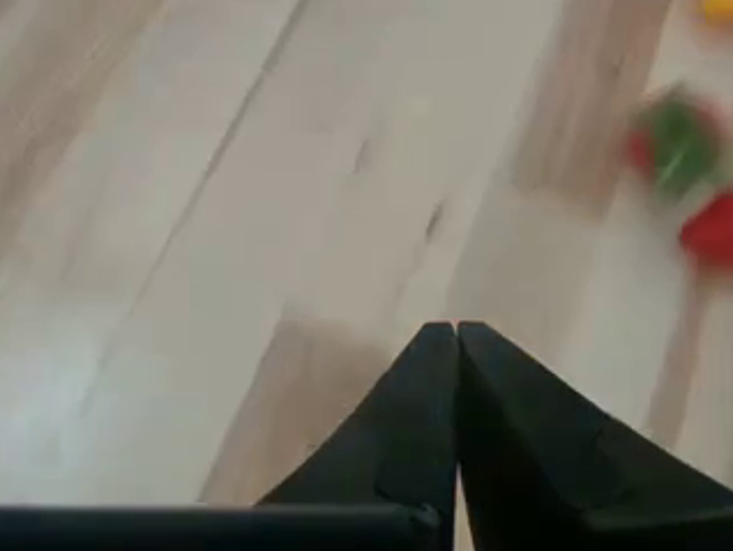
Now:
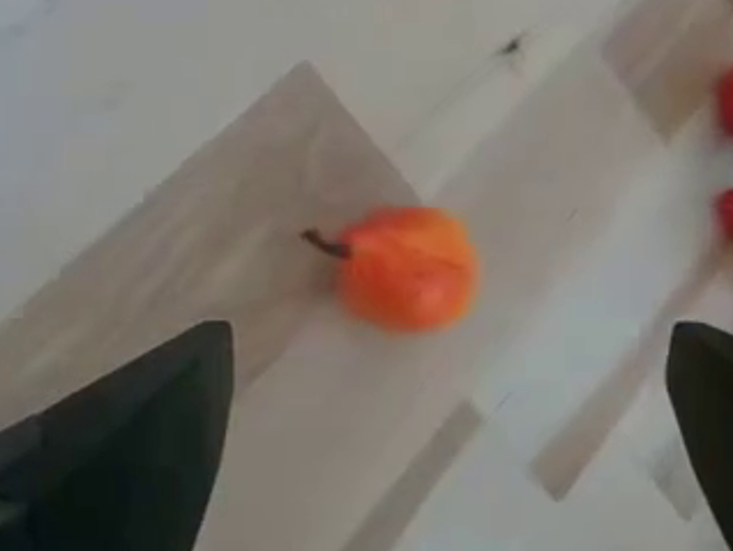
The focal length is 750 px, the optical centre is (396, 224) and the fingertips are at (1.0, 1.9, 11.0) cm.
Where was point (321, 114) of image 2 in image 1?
[310, 348]
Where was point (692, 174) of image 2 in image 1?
[643, 227]
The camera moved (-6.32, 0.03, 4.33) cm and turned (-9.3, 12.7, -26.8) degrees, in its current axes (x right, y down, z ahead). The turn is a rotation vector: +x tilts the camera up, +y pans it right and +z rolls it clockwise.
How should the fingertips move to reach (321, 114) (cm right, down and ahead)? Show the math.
Same point in image 1: (310, 348)
Lens distortion: small
Without the rotation = (310, 348) rotated by (9.3, -12.7, 26.8) degrees = (120, 138)
Disparity in x = 120 − 321 = -201 px
Pixels from centre = 120 − 396 = -276 px
Depth = (focal length × move right − pixels from centre × move ahead) ÷ disparity = (750 × (-6.32) − (-276) × 4.33) ÷ (-201) = (-4740 − (-1195.08)) ÷ (-201) = -3544.92 ÷ (-201) = 17.6 cm
Right of the camera = (x − centre x) × depth ÷ focal length = (321 − 396) × 17.6 ÷ 750 = -1.8 cm
Down from the camera = (y − centre y) × depth ÷ focal length = (114 − 224) × 17.6 ÷ 750 = -2.6 cm
From the fingertips = (right, down, depth) − fingertips = (-1.8, -2.6, 17.6) − (1.0, 1.9, 11.0) = (-2.8, -4.5, 6.6) cm
Between the fingers? no
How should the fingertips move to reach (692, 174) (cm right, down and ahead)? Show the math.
Same point in image 1: (643, 227)
Lens distortion: small
Without the rotation = (643, 227) rotated by (9.3, -12.7, 26.8) degrees = (475, 180)
Disparity in x = 475 − 692 = -217 px
Pixels from centre = 475 − 396 = 79 px
Depth = (focal length × move right − pixels from centre × move ahead) ÷ disparity = (750 × (-6.32) − 79 × 4.33) ÷ (-217) = (-4740 − 342.07) ÷ (-217) = -5082.07 ÷ (-217) = 23.4 cm
Right of the camera = (x − centre x) × depth ÷ focal length = (692 − 396) × 23.4 ÷ 750 = 9.2 cm
Down from the camera = (y − centre y) × depth ÷ focal length = (174 − 224) × 23.4 ÷ 750 = -1.6 cm
From the fingertips = (right, down, depth) − fingertips = (9.2, -1.6, 23.4) − (1.0, 1.9, 11.0) = (8.2, -3.5, 12.4) cm
Between the fingers? no
